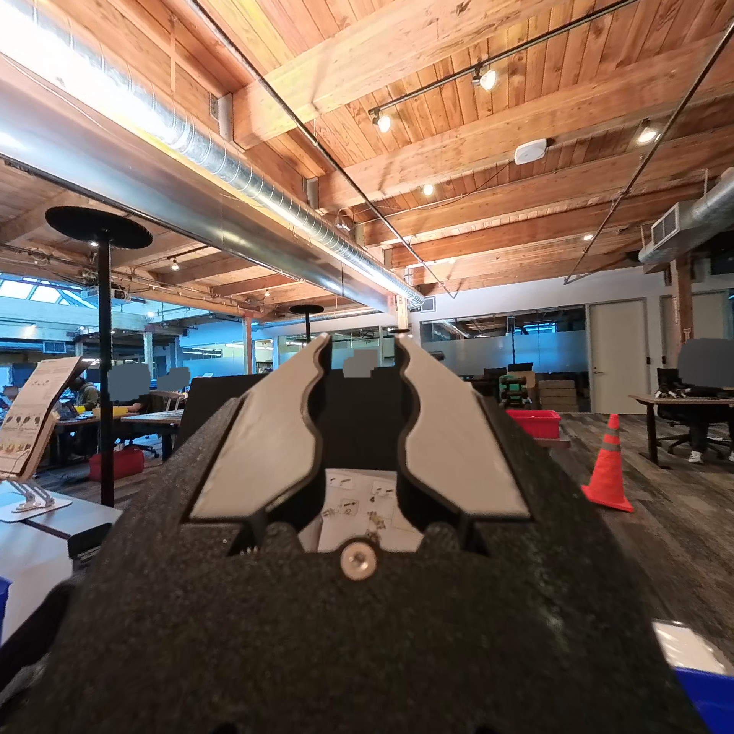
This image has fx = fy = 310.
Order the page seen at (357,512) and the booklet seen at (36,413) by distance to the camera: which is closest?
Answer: page
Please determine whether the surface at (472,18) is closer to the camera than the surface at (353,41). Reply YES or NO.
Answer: YES.
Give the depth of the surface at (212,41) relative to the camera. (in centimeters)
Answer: 213
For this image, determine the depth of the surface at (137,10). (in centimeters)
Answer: 193
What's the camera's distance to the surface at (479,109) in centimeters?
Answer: 278
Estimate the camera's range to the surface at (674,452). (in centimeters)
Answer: 371
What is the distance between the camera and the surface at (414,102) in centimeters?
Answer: 268
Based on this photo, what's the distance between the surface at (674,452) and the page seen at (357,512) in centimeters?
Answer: 505
